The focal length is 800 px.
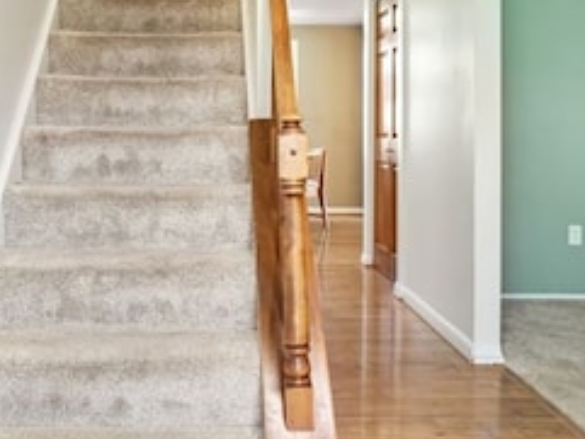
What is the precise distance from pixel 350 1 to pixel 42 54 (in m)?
6.01

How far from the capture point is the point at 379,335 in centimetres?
430

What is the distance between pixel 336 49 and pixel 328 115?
85 centimetres

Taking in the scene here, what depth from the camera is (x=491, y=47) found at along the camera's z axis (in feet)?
12.3

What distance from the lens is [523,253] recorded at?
5247 millimetres

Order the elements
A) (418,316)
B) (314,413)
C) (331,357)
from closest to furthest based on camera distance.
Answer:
(314,413)
(331,357)
(418,316)

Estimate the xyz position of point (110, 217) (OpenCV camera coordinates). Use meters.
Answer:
(-0.60, -0.01, 2.59)

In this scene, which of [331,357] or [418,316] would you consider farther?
[418,316]

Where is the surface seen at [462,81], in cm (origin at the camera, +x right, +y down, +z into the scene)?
(83, -69, 397)

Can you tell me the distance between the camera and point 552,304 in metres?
5.15

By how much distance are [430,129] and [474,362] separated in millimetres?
1401

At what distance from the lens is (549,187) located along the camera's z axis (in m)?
5.20

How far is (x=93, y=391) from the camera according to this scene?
2143 millimetres

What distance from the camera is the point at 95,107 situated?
296cm

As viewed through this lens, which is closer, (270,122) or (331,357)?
(270,122)

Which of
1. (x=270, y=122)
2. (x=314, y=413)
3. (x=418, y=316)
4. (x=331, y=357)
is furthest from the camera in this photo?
(x=418, y=316)

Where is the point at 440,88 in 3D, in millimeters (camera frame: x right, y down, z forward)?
(793, -723, 4371)

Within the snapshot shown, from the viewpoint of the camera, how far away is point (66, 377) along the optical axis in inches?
83.9

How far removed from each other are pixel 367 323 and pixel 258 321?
2258 millimetres

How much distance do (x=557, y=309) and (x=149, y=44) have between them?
3079 millimetres

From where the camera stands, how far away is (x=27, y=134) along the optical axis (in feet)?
8.99

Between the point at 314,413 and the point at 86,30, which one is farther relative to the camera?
the point at 86,30

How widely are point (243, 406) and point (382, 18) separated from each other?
460cm
